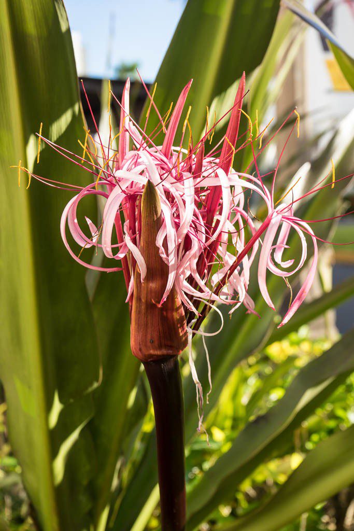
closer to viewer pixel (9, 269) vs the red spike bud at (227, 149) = the red spike bud at (227, 149)
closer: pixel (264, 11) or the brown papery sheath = the brown papery sheath
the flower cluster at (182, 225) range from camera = 35.2 cm
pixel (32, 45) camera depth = 46.7 cm
